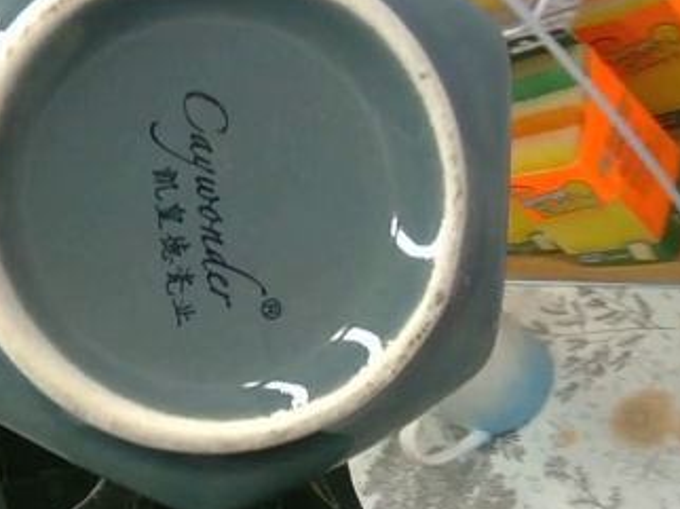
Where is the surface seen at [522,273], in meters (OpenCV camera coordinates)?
(0.140, 0.016, 0.676)

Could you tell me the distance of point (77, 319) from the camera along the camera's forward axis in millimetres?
76

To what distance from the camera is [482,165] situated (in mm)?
81

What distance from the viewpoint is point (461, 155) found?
7.9 centimetres

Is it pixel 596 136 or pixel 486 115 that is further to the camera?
pixel 596 136

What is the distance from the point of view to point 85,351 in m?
0.075

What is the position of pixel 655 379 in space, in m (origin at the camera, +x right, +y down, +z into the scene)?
(0.198, 0.080, 0.551)

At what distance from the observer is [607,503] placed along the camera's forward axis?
20.69 inches

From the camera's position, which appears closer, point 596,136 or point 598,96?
point 598,96

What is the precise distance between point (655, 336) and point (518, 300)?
12.6cm

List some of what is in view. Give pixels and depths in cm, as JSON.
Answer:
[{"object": "light blue mug", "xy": [499, 404], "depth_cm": 58.2}]

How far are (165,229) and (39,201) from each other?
0.48 inches

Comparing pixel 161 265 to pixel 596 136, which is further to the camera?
pixel 596 136

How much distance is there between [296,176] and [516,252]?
60.9 cm

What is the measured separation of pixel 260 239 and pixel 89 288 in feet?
0.056

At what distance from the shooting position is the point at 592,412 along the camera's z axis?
1.872ft

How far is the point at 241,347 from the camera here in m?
0.079

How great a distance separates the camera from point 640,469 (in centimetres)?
52.2
